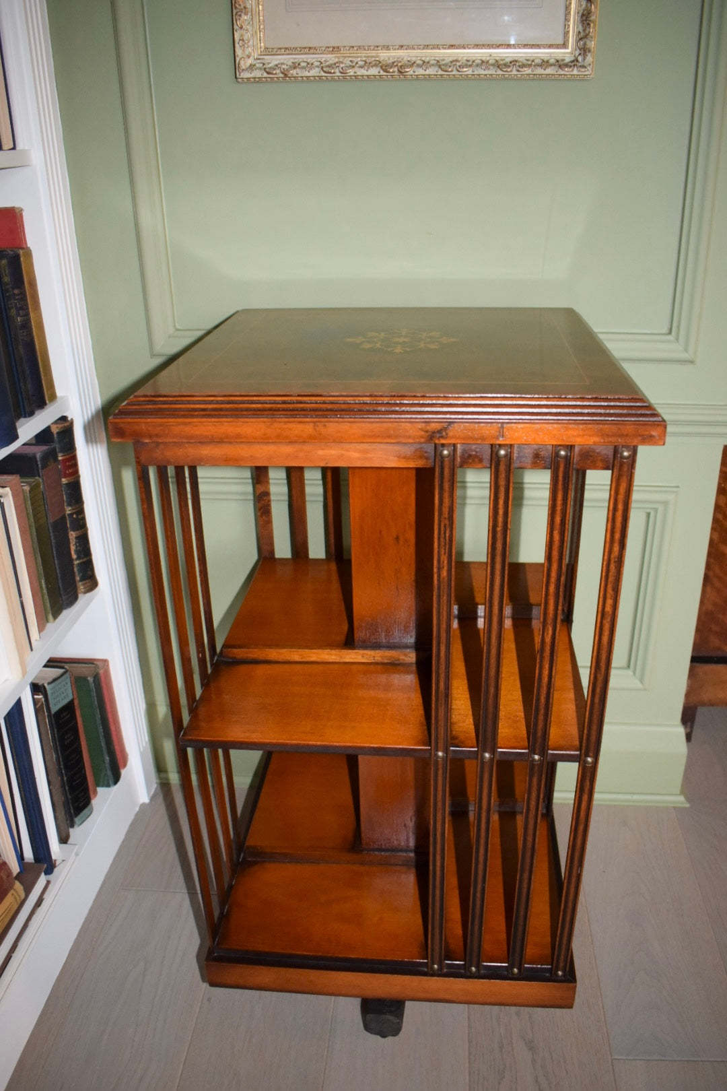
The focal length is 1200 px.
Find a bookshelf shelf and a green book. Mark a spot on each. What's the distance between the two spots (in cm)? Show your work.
Bookshelf shelf: at (388, 640), depth ~ 147.9 cm
Green book: at (42, 547), depth ~ 159.7 cm
Gap in the image plane ~ 47.1 cm
Depth gap = 159.7 - 147.9 = 11.8 cm
Distance = sqrt(gap in the image plane**2 + depth gap**2) = sqrt(47.1**2 + 11.8**2) = 48.6 cm
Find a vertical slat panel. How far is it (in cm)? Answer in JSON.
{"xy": [441, 689], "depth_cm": 131.9}
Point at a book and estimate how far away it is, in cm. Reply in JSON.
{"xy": [73, 500], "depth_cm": 166.7}
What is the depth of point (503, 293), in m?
1.64
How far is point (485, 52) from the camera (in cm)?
151.6
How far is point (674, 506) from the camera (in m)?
1.75
